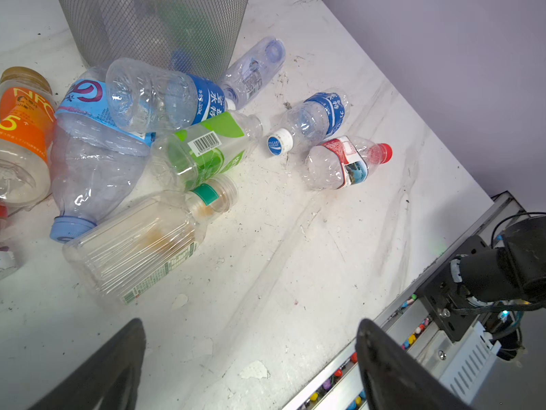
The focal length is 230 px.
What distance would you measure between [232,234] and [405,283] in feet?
0.828

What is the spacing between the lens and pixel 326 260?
31.0 cm

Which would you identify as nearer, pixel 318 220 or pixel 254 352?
pixel 254 352

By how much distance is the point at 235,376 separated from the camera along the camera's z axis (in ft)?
0.713

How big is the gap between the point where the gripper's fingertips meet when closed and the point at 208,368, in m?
0.158

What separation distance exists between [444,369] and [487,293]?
0.369 ft

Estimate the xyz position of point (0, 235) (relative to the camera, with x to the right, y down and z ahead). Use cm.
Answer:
(-25.0, 2.7, 19.0)

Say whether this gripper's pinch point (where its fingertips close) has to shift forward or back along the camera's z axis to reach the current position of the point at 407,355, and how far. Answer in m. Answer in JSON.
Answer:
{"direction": "back", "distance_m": 0.017}

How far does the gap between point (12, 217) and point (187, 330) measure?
0.196 m

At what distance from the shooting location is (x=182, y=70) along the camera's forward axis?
11.05 inches

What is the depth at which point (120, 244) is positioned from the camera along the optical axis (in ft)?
0.576

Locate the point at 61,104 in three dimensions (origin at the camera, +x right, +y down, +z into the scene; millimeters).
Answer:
(-211, -94, 211)

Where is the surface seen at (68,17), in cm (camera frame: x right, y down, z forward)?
(-23.4, -20.0, 24.0)

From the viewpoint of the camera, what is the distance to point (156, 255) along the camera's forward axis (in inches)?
7.33

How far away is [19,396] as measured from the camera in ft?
0.518

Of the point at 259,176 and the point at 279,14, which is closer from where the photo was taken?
the point at 259,176

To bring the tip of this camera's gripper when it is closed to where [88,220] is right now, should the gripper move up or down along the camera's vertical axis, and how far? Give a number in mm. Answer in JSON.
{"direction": "up", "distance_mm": 36}

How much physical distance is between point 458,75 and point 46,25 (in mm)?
788

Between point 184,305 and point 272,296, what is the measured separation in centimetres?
9.5

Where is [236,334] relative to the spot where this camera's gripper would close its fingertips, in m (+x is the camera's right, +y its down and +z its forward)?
(-0.029, 0.073, 0.138)

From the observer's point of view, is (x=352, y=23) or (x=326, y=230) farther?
(x=352, y=23)

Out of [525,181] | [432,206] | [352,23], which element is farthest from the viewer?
[352,23]

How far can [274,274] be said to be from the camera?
0.274 metres

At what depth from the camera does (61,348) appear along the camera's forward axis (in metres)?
0.177

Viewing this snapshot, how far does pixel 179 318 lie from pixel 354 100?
50.0 cm

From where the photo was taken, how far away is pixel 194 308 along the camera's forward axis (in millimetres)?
228

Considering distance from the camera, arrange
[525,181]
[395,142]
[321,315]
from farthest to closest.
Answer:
[525,181]
[395,142]
[321,315]
